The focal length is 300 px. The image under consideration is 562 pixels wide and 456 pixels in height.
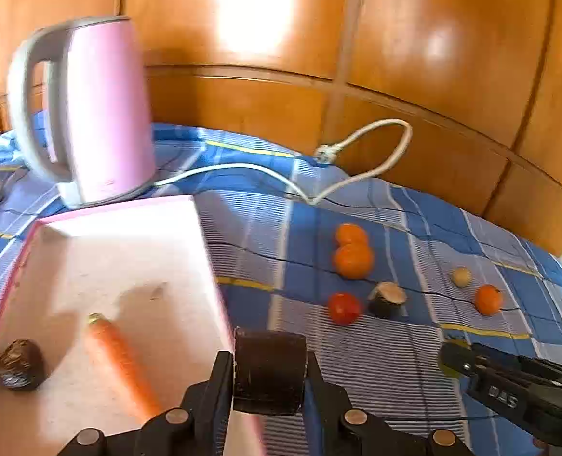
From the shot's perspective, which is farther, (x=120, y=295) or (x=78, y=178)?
(x=78, y=178)

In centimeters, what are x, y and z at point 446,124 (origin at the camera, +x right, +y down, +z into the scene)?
(30.2, -20.2, 46.2)

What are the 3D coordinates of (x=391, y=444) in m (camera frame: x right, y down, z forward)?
(0.029, 0.053, 0.056)

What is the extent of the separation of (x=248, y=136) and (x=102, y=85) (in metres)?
0.28

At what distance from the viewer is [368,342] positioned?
234mm

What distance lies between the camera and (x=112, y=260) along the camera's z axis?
25.3 centimetres

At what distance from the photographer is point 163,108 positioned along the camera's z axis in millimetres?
475

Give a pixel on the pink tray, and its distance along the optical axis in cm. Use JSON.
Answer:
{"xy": [151, 254], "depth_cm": 26.7}

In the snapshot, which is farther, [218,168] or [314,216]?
[218,168]

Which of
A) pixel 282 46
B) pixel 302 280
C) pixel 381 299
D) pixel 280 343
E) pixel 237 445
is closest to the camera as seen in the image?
pixel 280 343

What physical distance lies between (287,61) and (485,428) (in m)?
0.54

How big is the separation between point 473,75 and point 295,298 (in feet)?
1.65

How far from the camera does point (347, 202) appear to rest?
433mm

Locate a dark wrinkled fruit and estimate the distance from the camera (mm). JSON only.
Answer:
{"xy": [21, 364], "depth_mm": 127}

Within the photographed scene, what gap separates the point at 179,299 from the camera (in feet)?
0.75

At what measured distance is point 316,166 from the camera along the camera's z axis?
506 mm

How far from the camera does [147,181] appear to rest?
14.20 inches

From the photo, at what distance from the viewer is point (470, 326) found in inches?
10.76

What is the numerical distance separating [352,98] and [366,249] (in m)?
0.29

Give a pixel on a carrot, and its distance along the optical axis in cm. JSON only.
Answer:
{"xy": [120, 371], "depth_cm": 14.5}
